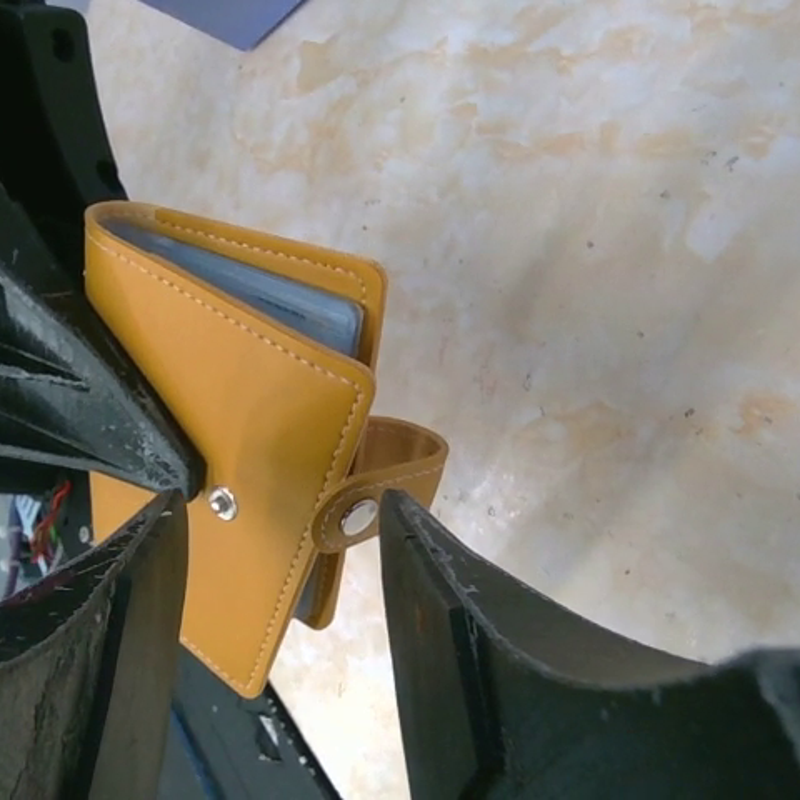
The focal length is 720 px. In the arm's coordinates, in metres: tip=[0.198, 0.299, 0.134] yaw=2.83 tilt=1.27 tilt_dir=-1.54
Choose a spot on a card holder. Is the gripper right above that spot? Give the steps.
Card holder: pixel (242, 309)
Going straight down, the gripper lands at: (316, 507)
Gap right in the image ≈ 0.006 m, ignoring height (the point only appears left of the landing spot because of the viewpoint)
Gap up in the image ≈ 0.037 m
Image right, in the arm's axes = (cos(yaw), sin(yaw)) = (cos(2.83), sin(2.83)) = (-0.952, 0.307)
Image up, in the arm's axes = (-sin(yaw), cos(yaw)) = (-0.307, -0.952)
Move = gap right × image right + gap up × image up = 0.006 × (-0.952, 0.307) + 0.037 × (-0.307, -0.952) = (-0.017, -0.033) m
Goal = tip + move = (0.198, 0.299) + (-0.017, -0.033) = (0.181, 0.266) m
Length of the move = √((-0.017)² + (-0.033)²) = 0.037 m
Lined up (within 0.02 m)? 0.037 ≥ 0.02, so no
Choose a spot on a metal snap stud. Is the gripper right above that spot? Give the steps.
Metal snap stud: pixel (359, 517)
Going straight down, the gripper lands at: (316, 507)
Gap right in the image ≈ 0.004 m
Gap up in the image ≈ -0.002 m
Image right, in the arm's axes = (cos(yaw), sin(yaw)) = (cos(2.83), sin(2.83)) = (-0.952, 0.307)
Image up, in the arm's axes = (-sin(yaw), cos(yaw)) = (-0.307, -0.952)
Move = gap right × image right + gap up × image up = 0.004 × (-0.952, 0.307) + (-0.002) × (-0.307, -0.952) = (-0.003, 0.003) m
Goal = tip + move = (0.198, 0.299) + (-0.003, 0.003) = (0.195, 0.302) m
Length of the move = √((-0.003)² + 0.003²) = 0.004 m
Lined up (within 0.02 m)? 0.004 < 0.02, so yes
